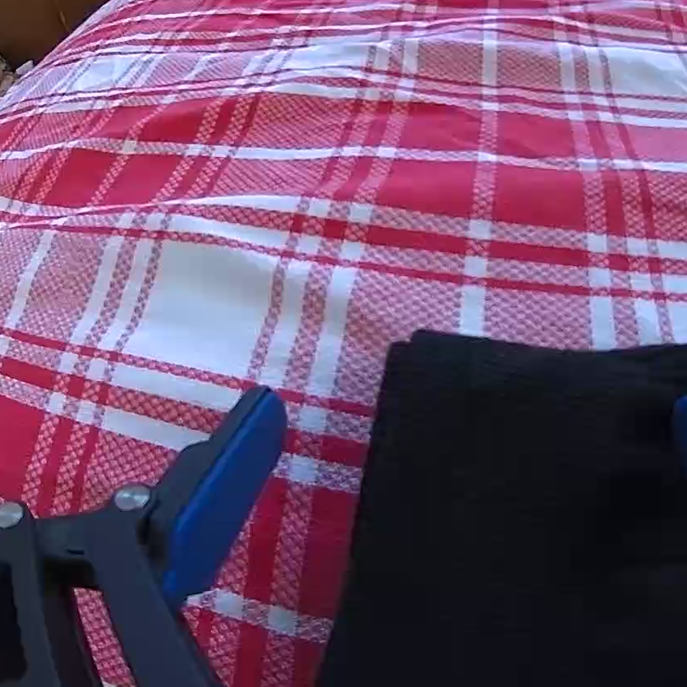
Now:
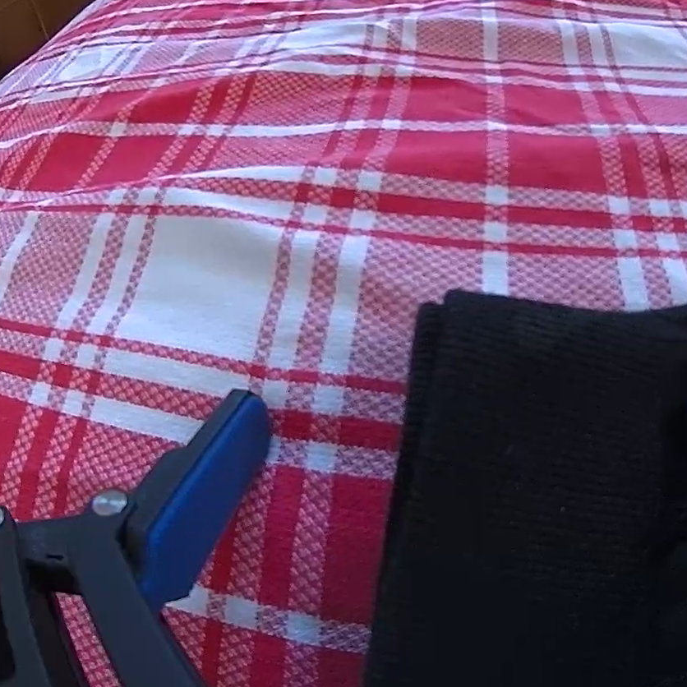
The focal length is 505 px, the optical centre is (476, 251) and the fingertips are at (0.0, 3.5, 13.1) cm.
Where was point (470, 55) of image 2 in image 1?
[469, 79]
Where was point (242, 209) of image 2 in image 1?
[241, 237]
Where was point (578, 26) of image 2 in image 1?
[578, 51]
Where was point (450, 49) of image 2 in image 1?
[449, 73]
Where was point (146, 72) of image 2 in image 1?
[157, 87]
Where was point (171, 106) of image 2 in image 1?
[179, 125]
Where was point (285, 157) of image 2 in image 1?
[284, 183]
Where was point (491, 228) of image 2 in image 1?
[472, 262]
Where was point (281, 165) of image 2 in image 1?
[279, 193]
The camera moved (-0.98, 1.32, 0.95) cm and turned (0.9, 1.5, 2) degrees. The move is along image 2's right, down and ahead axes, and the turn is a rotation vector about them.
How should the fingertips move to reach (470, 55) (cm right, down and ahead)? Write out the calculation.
In image 1: (469, 79)
Lens distortion: too large to triangulate
Depth by eye ≈ 21.8 cm
Right of the camera ≈ -0.3 cm
Down from the camera ≈ -8.9 cm
Offset = (right, down, depth) - fingertips = (-0.3, -8.9, 21.8) - (0.0, 3.5, 13.1) = (-0.3, -12.4, 8.7) cm
Between the fingers? no
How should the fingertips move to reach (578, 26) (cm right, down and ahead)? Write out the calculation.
In image 1: (578, 51)
Lens distortion: too large to triangulate
Depth by eye ≈ 24.1 cm
Right of the camera ≈ 5.3 cm
Down from the camera ≈ -11.7 cm
Offset = (right, down, depth) - fingertips = (5.3, -11.7, 24.1) - (0.0, 3.5, 13.1) = (5.3, -15.2, 11.0) cm
Between the fingers? no
